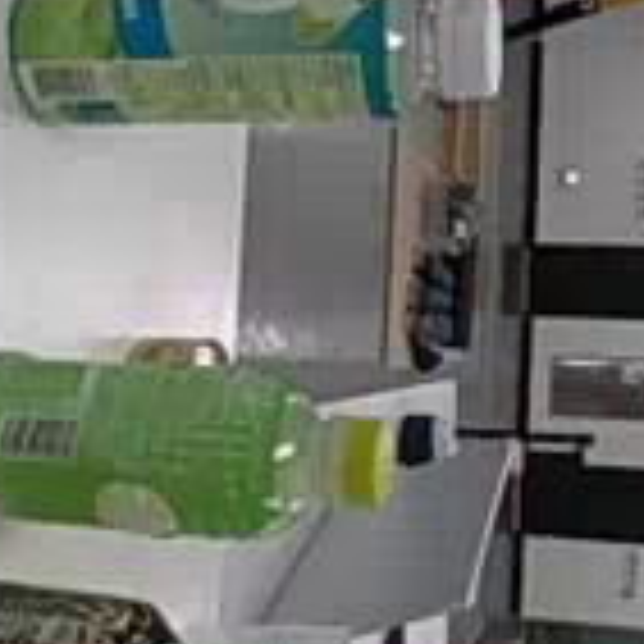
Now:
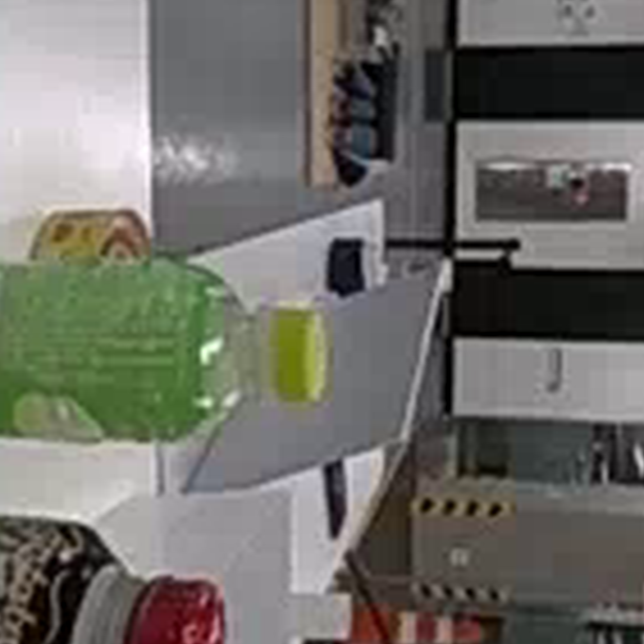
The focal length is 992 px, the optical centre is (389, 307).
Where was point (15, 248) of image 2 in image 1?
[110, 358]
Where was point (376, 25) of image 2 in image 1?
[457, 218]
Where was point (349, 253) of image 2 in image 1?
[420, 428]
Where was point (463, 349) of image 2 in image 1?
[533, 548]
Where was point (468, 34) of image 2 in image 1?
[545, 231]
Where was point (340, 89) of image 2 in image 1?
[419, 278]
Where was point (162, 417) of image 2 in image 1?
[234, 513]
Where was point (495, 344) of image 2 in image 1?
[566, 545]
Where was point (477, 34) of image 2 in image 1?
[554, 232]
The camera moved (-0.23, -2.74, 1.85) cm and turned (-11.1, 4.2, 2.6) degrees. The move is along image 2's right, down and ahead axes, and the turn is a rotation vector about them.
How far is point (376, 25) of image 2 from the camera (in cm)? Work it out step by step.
In image 1: (457, 218)
Lens distortion: small
Without the rotation = (457, 218) rotated by (11.1, -4.2, -2.6) degrees = (376, 17)
Shift in y = 17 - 25 = -8 px, too small to triangulate
Depth ≈ 486.1 cm
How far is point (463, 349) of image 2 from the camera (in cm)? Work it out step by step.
In image 1: (533, 548)
Lens distortion: small
Without the rotation = (533, 548) rotated by (11.1, -4.2, -2.6) degrees = (462, 345)
Shift in y = 345 - 349 = -4 px, too small to triangulate
Depth ≈ 962.1 cm
